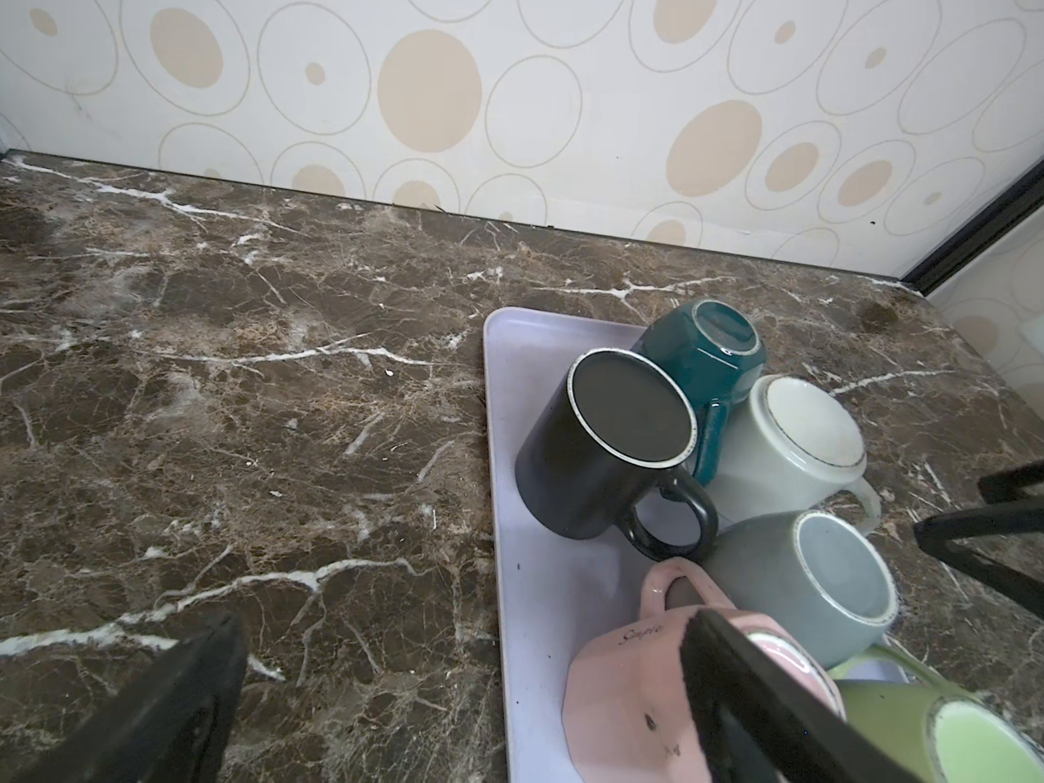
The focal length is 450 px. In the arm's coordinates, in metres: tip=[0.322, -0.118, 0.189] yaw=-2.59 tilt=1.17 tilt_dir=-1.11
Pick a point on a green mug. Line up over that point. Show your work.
Green mug: at (928, 723)
Going straight down, the gripper lands at: (380, 725)
Offset right in the image ≈ 0.213 m
Offset up in the image ≈ -0.007 m
Image right, in the arm's axes = (cos(yaw), sin(yaw)) = (cos(-2.59), sin(-2.59)) = (-0.852, -0.524)
Image up, in the arm's axes = (-sin(yaw), cos(yaw)) = (0.524, -0.852)
Move = offset right × image right + offset up × image up = 0.213 × (-0.852, -0.524) + (-0.007) × (0.524, -0.852) = (-0.185, -0.106) m
Goal = tip + move = (0.322, -0.118) + (-0.185, -0.106) = (0.137, -0.224) m
Length of the move = √((-0.185)² + (-0.106)²) = 0.213 m
Lined up already (within 0.02 m)? 0.213 ≥ 0.02, so no
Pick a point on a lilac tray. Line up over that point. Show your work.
Lilac tray: at (569, 585)
Going straight down, the gripper lands at: (380, 725)
Offset right in the image ≈ 0.113 m
Offset up in the image ≈ 0.069 m
Image right, in the arm's axes = (cos(yaw), sin(yaw)) = (cos(-2.59), sin(-2.59)) = (-0.852, -0.524)
Image up, in the arm's axes = (-sin(yaw), cos(yaw)) = (0.524, -0.852)
Move = offset right × image right + offset up × image up = 0.113 × (-0.852, -0.524) + 0.069 × (0.524, -0.852) = (-0.060, -0.118) m
Goal = tip + move = (0.322, -0.118) + (-0.060, -0.118) = (0.262, -0.236) m
Length of the move = √((-0.060)² + (-0.118)²) = 0.132 m
Lined up already (within 0.02 m)? 0.132 ≥ 0.02, so no
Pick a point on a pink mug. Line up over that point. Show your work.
Pink mug: at (627, 714)
Going straight down, the gripper lands at: (380, 725)
Offset right in the image ≈ 0.099 m
Offset up in the image ≈ -0.001 m
Image right, in the arm's axes = (cos(yaw), sin(yaw)) = (cos(-2.59), sin(-2.59)) = (-0.852, -0.524)
Image up, in the arm's axes = (-sin(yaw), cos(yaw)) = (0.524, -0.852)
Move = offset right × image right + offset up × image up = 0.099 × (-0.852, -0.524) + (-0.001) × (0.524, -0.852) = (-0.085, -0.051) m
Goal = tip + move = (0.322, -0.118) + (-0.085, -0.051) = (0.237, -0.169) m
Length of the move = √((-0.085)² + (-0.051)²) = 0.099 m
Lined up already (within 0.02 m)? 0.099 ≥ 0.02, so no
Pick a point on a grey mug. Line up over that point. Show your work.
Grey mug: at (795, 565)
Going straight down, the gripper lands at: (380, 725)
Offset right in the image ≈ 0.182 m
Offset up in the image ≈ 0.051 m
Image right, in the arm's axes = (cos(yaw), sin(yaw)) = (cos(-2.59), sin(-2.59)) = (-0.852, -0.524)
Image up, in the arm's axes = (-sin(yaw), cos(yaw)) = (0.524, -0.852)
Move = offset right × image right + offset up × image up = 0.182 × (-0.852, -0.524) + 0.051 × (0.524, -0.852) = (-0.128, -0.139) m
Goal = tip + move = (0.322, -0.118) + (-0.128, -0.139) = (0.194, -0.257) m
Length of the move = √((-0.128)² + (-0.139)²) = 0.189 m
Lined up already (within 0.02 m)? 0.189 ≥ 0.02, so no
